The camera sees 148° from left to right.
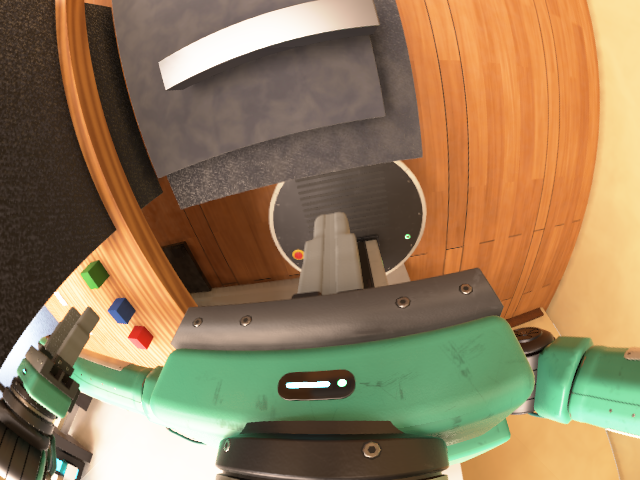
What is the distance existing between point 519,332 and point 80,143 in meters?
0.757

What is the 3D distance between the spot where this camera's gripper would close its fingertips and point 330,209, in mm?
680

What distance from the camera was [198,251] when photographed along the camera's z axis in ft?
4.250

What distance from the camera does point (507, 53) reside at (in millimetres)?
653

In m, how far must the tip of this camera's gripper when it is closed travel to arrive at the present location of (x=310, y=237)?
0.737

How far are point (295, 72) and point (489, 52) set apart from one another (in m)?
1.023

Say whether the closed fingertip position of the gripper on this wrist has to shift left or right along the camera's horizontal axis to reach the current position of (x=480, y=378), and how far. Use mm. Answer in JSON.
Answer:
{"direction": "right", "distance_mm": 28}

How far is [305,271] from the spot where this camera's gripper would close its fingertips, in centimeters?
5.9

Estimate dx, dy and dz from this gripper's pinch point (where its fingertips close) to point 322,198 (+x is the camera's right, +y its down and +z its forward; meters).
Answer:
(0.000, -0.129, 0.652)

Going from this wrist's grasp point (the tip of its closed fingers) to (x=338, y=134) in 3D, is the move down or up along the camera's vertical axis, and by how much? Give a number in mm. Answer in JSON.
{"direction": "up", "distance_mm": 176}

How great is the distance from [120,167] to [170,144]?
0.104 metres

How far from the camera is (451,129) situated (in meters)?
0.895

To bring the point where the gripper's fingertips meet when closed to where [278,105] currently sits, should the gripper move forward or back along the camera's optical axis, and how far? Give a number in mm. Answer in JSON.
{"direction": "forward", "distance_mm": 181}

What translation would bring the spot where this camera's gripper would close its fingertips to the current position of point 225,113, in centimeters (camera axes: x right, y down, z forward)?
(-16.4, -20.0, 18.6)

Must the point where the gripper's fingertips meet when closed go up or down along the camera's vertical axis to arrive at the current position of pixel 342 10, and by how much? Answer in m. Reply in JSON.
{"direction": "up", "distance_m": 0.267}

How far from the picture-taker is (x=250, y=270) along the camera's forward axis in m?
1.351

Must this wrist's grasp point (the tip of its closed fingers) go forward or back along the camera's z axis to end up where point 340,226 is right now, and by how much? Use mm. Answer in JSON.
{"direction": "back", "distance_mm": 23}

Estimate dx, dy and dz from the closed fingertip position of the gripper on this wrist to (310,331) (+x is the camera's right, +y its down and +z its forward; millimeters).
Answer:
(-11, 35, -96)

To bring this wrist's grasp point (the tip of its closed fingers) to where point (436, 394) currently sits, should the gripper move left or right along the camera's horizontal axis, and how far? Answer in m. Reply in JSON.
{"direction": "right", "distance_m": 0.017}

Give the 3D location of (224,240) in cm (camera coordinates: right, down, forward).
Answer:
(-50.8, 0.3, 124.8)
